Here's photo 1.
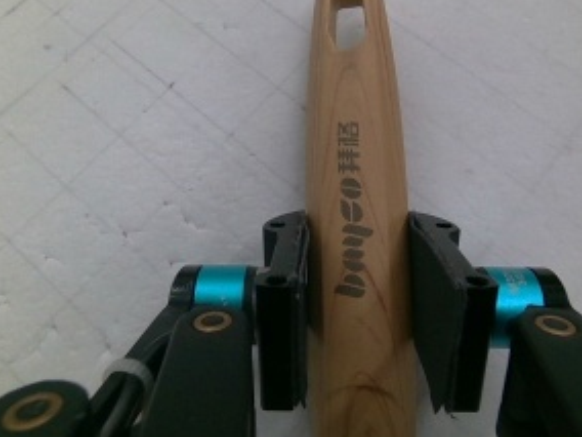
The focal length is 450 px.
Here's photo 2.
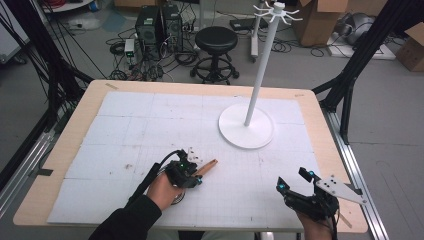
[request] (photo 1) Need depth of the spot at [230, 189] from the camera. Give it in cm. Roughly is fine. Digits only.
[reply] 12
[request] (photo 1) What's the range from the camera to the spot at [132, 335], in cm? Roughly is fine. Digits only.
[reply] 11
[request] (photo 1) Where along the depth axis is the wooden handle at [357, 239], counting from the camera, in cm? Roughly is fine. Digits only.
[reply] 9
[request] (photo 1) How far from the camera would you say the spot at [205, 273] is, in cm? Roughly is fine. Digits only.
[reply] 8
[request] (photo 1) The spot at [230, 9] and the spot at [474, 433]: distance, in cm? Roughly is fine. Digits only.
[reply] 13
